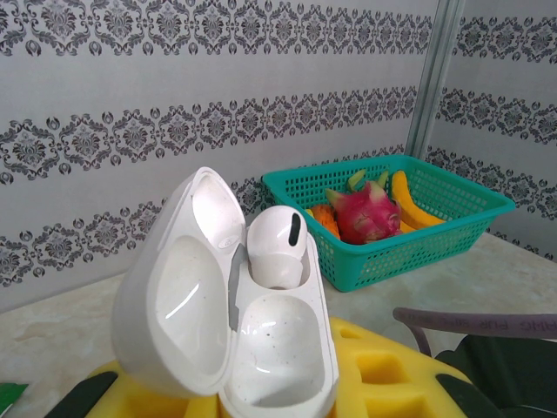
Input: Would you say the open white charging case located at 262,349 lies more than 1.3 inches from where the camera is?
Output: yes
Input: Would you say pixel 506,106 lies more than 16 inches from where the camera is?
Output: yes
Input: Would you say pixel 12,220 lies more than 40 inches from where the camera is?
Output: no
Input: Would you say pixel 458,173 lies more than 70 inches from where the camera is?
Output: no
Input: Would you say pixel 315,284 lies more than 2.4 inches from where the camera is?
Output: yes
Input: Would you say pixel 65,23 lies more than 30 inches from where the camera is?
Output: no
